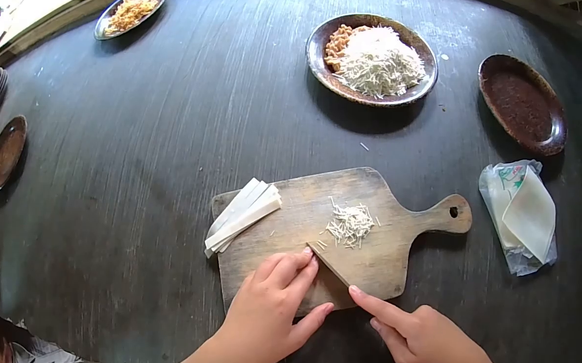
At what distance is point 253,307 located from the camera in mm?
257

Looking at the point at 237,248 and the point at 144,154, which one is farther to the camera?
the point at 144,154

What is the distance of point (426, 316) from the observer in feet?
0.806

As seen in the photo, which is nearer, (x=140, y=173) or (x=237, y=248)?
(x=237, y=248)

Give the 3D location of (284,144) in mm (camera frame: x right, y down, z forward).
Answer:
(-8, -49, 399)

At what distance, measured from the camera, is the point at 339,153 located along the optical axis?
0.386 m

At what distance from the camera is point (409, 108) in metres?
0.399

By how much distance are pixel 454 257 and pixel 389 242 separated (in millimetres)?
95

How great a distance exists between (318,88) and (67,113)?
0.490 m

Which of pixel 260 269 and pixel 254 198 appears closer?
pixel 260 269

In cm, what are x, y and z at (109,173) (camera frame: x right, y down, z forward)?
(-28.2, -2.4, 41.2)

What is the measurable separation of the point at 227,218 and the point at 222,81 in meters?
0.222

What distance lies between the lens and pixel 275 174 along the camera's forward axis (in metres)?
0.385

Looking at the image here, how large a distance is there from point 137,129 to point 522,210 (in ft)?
1.901

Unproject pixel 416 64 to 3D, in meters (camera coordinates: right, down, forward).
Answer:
(0.185, -0.180, 0.396)

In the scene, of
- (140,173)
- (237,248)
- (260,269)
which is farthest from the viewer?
(140,173)

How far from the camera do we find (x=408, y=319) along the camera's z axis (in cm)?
24.8

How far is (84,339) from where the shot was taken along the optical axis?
32.6 cm

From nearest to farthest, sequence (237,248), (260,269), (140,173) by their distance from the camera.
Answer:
(260,269) → (237,248) → (140,173)

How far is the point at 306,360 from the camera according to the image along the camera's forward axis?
0.981ft

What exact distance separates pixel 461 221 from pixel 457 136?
0.422 feet

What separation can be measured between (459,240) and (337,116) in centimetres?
23.0

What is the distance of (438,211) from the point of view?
1.105 ft
